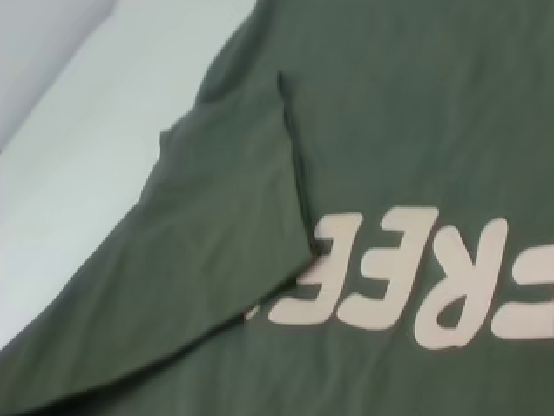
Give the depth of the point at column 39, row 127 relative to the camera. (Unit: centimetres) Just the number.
88.0
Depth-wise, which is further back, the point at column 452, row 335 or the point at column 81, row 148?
point at column 81, row 148
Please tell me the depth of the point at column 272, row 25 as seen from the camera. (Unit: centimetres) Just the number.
66.5
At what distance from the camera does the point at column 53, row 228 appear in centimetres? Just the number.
70.8
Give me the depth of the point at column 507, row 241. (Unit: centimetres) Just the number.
37.9
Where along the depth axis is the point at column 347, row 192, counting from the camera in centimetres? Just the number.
47.4
